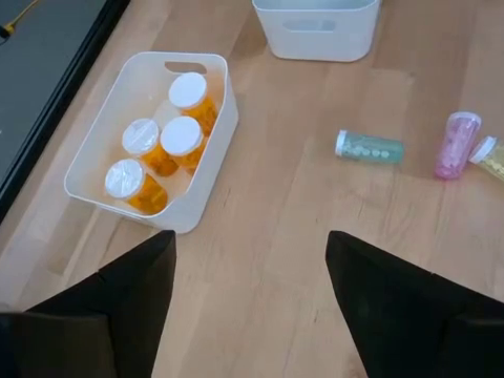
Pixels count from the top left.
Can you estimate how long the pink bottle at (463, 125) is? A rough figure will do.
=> 7 cm, roughly.
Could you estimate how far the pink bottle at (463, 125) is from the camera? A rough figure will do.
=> 32 cm.
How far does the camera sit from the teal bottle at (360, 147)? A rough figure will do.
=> The depth is 35 cm.
